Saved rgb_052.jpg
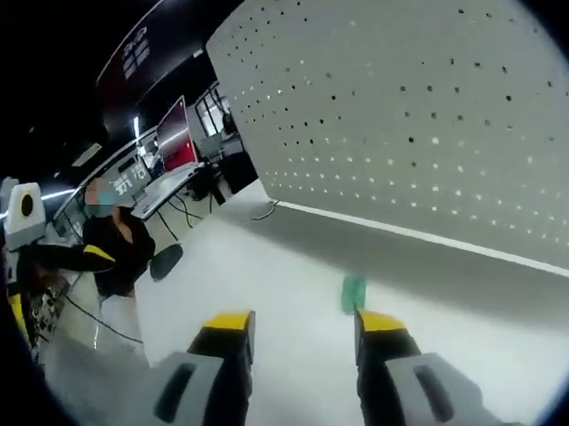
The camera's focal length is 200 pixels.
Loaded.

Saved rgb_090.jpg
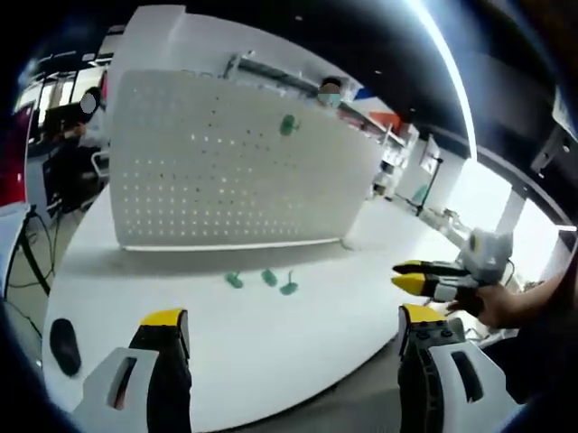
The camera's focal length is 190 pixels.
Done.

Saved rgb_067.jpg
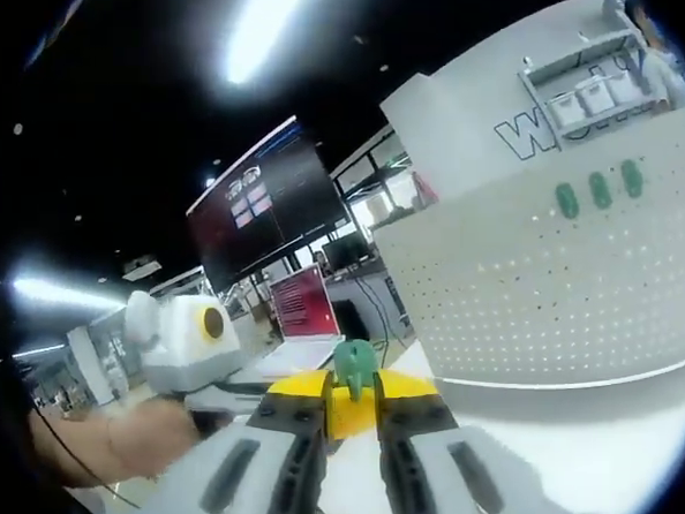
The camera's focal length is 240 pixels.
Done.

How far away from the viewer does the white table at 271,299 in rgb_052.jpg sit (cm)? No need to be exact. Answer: ~22 centimeters.
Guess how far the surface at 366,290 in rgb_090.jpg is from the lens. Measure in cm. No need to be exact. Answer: ~48 centimeters.
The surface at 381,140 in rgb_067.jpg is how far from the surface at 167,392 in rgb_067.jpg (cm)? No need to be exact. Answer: ~423 centimeters.
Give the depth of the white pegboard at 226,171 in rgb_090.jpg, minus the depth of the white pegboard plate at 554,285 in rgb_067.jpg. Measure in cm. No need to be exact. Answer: 12 centimeters.
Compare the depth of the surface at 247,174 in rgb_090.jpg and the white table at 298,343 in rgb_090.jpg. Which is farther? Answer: The surface at 247,174 in rgb_090.jpg.
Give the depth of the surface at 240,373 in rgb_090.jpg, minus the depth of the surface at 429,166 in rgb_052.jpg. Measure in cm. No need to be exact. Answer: 6 centimeters.
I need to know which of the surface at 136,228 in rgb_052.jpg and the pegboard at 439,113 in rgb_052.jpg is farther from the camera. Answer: The surface at 136,228 in rgb_052.jpg.
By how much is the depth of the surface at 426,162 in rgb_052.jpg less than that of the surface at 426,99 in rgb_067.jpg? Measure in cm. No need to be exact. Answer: 217 centimeters.
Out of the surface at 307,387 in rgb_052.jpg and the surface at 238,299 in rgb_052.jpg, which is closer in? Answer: The surface at 307,387 in rgb_052.jpg.
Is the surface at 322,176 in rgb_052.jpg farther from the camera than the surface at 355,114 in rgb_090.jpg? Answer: No.
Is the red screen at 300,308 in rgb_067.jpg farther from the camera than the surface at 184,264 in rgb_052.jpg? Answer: Yes.
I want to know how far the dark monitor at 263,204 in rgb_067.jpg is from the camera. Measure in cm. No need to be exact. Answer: ~69 centimeters.
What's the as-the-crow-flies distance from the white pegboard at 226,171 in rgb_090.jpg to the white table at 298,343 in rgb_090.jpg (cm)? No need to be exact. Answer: ~35 centimeters.
